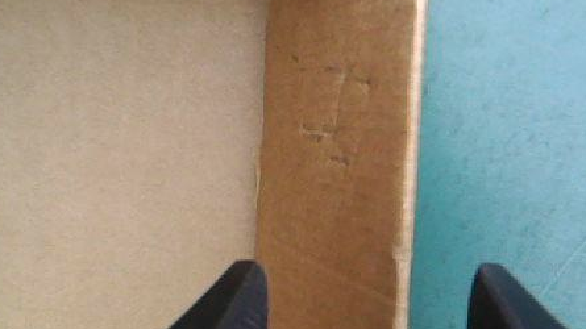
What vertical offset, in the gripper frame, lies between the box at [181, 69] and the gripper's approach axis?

Up: 10mm.

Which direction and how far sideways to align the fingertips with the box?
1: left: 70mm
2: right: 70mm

1

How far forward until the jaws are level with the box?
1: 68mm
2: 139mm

2

